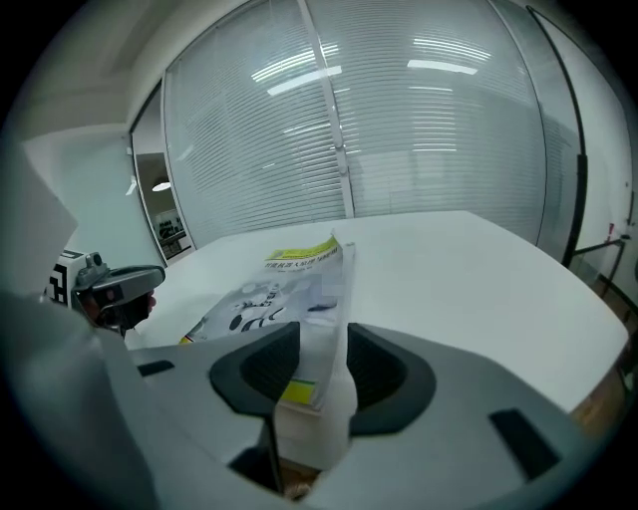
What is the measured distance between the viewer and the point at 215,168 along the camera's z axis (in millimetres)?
608

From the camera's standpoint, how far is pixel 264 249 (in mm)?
405

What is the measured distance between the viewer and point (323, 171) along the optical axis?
1.737 ft

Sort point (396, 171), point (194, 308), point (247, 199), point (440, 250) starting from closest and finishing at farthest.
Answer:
point (194, 308) → point (440, 250) → point (396, 171) → point (247, 199)

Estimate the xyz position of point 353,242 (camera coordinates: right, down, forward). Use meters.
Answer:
(0.070, -0.020, 0.337)

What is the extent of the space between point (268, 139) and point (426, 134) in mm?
595

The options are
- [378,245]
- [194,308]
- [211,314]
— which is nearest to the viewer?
[211,314]

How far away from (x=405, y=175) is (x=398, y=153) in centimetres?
8.1

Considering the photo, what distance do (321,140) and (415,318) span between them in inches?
23.46

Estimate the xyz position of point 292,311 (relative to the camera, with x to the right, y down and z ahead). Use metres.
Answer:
(-0.033, 0.067, 0.159)

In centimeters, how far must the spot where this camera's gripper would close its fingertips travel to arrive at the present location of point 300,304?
6.4

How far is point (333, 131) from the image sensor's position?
1.467ft

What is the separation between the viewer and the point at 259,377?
6.0cm

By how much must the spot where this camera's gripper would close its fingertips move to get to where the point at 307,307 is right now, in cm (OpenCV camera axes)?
(-1.0, 1.0, 5.6)

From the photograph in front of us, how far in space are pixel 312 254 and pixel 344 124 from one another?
1.597 ft

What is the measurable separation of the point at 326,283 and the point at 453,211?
57.3 centimetres

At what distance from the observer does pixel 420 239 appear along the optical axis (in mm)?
294

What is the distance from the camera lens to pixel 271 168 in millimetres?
565

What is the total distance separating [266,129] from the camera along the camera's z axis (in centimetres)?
49.5

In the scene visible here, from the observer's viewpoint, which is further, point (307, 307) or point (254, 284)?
point (254, 284)

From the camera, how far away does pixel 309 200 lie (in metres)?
0.592

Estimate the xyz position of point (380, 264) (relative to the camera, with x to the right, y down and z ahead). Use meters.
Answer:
(0.095, 0.022, 0.237)

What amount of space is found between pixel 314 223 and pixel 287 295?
0.430 meters

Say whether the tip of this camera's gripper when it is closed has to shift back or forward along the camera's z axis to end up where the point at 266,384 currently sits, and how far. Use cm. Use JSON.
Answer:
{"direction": "back", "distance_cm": 4.2}

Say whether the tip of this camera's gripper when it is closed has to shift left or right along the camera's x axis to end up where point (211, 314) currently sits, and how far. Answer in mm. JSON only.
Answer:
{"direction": "left", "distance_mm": 140}

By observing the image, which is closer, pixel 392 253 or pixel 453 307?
pixel 453 307

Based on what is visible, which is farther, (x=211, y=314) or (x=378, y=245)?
(x=378, y=245)
